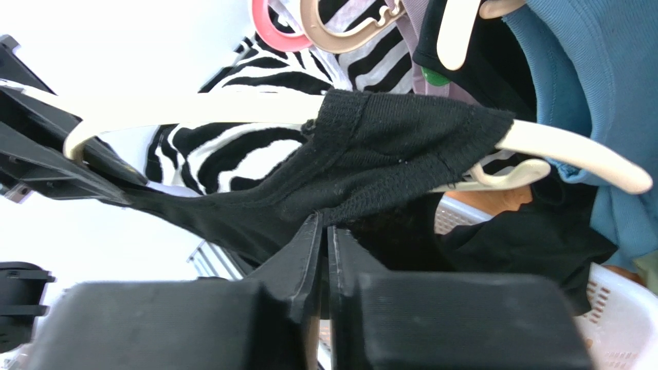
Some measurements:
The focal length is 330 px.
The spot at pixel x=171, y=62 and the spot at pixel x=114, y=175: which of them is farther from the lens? spot at pixel x=171, y=62
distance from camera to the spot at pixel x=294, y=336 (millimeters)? 54
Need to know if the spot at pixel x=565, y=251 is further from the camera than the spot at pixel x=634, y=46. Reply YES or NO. YES
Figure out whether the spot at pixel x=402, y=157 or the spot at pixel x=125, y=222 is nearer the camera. spot at pixel x=402, y=157
